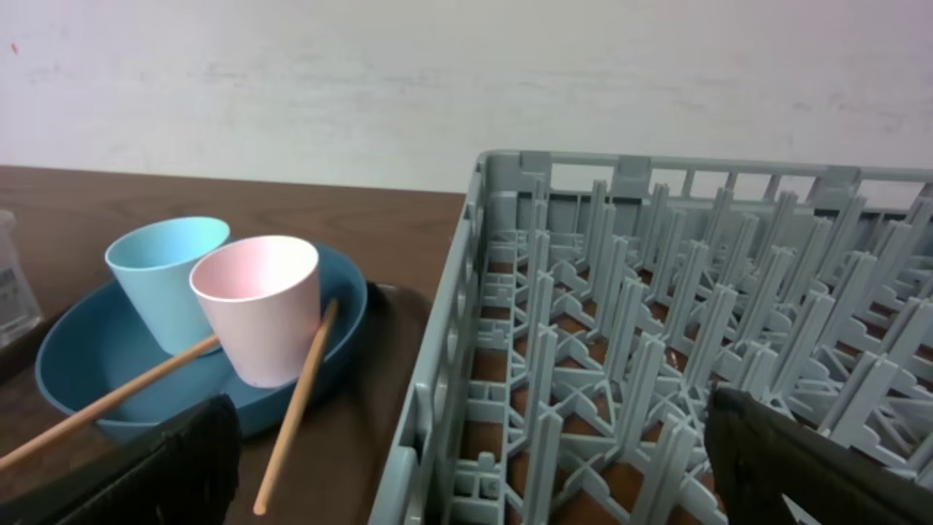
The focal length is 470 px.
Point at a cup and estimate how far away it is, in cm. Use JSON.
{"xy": [257, 277], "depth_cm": 32.8}
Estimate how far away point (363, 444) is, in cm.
28.9
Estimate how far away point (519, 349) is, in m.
0.353
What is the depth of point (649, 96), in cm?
53.7
